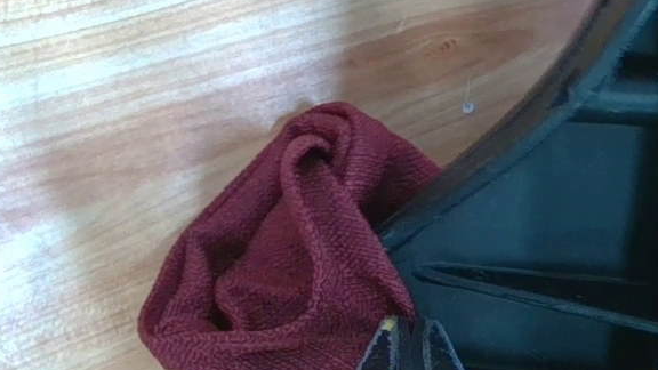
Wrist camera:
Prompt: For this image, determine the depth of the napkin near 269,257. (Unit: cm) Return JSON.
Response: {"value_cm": 15.7}

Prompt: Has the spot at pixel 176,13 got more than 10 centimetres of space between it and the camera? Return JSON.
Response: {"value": true}

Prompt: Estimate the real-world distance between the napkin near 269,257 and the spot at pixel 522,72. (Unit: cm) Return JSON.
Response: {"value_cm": 8.3}

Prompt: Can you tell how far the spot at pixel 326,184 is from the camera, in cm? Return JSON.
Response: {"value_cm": 14.7}

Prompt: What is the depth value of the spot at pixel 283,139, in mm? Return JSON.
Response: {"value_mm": 163}

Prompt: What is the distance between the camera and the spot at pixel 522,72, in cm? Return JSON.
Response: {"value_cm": 18.9}

